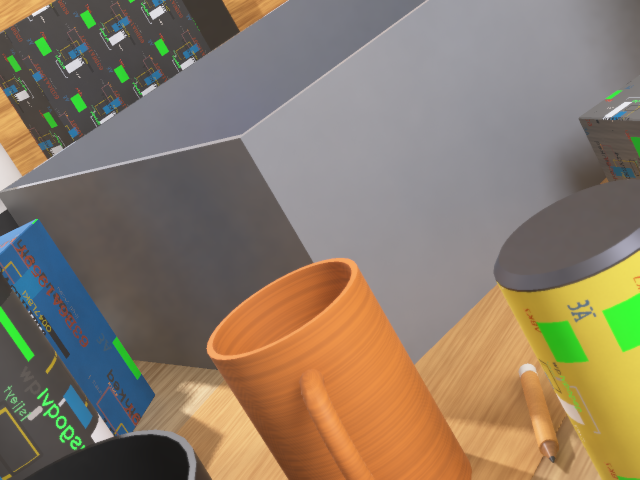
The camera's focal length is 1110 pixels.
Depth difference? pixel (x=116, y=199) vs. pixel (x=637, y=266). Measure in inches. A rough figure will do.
~14 in
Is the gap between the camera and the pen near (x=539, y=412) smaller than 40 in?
yes
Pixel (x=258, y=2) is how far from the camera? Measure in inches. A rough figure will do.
~122 in
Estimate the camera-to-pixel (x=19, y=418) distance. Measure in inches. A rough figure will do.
~23 in
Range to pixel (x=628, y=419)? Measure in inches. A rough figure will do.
~16 in
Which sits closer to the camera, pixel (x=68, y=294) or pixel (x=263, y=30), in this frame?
pixel (x=68, y=294)
